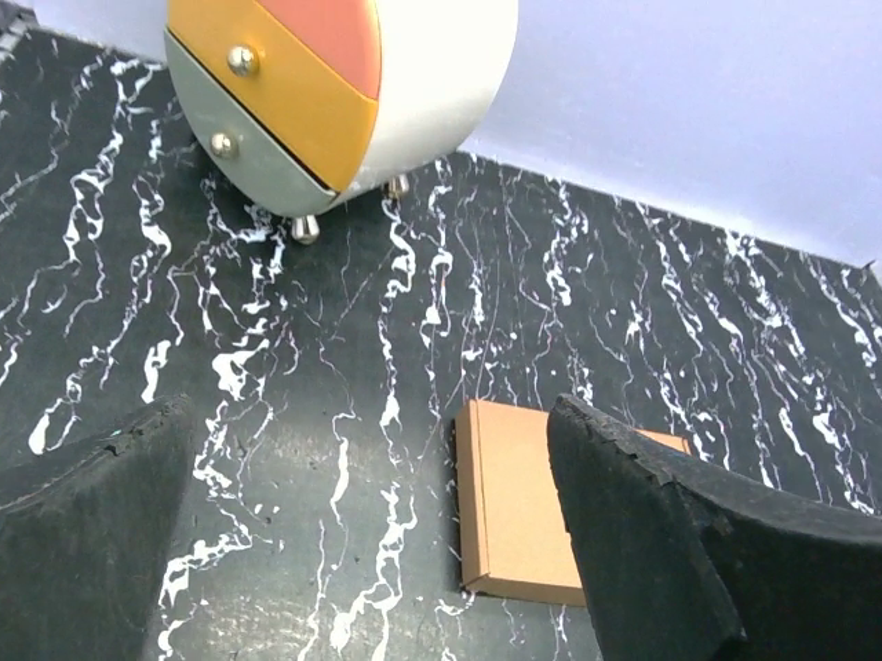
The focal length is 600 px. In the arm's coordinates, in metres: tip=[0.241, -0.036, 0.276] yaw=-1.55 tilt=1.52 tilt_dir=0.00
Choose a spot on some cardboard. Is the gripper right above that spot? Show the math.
Cardboard: at (517, 547)
Going straight down, the gripper lands at: (233, 617)
Gap right in the picture ≈ 0.177 m
Gap up in the picture ≈ 0.049 m
Picture right, in the arm's axes = (cos(yaw), sin(yaw)) = (cos(-1.55), sin(-1.55)) = (0.021, -1.000)
Picture up, in the arm's axes = (-sin(yaw), cos(yaw)) = (1.000, 0.021)
Move = gap right · picture right + gap up · picture up = 0.177 · (0.021, -1.000) + 0.049 · (1.000, 0.021) = (0.053, -0.176) m
Goal = tip + move = (0.241, -0.036) + (0.053, -0.176) = (0.294, -0.212) m
Length of the move = √(0.053² + (-0.176)²) = 0.184 m
Lined up (within 0.02 m)? 0.184 ≥ 0.02, so no
